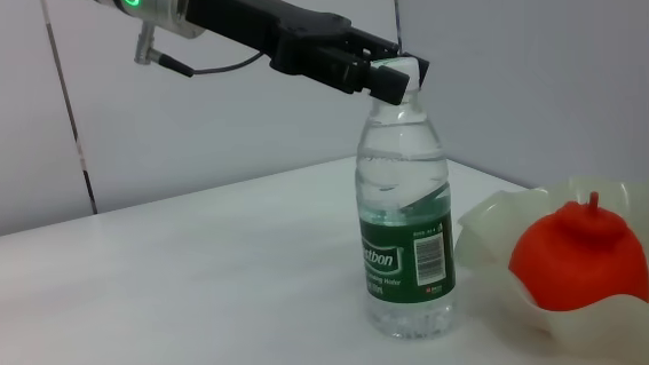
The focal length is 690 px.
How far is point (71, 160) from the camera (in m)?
0.768
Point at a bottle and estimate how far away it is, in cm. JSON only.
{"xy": [402, 187], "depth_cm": 41.6}
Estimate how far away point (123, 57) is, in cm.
75.7
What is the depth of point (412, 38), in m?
0.833
